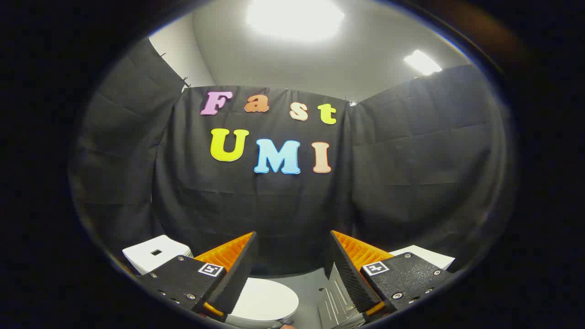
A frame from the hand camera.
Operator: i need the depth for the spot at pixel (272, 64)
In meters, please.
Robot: About 2.150 meters.
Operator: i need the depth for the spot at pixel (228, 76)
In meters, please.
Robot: About 2.381 meters.
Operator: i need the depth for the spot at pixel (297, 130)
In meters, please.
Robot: About 1.294 meters.
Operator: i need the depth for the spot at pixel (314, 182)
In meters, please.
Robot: About 1.198 meters.
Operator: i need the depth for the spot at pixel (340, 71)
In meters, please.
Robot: About 2.156 meters.
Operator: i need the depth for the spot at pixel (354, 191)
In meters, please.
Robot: About 1.129 meters.
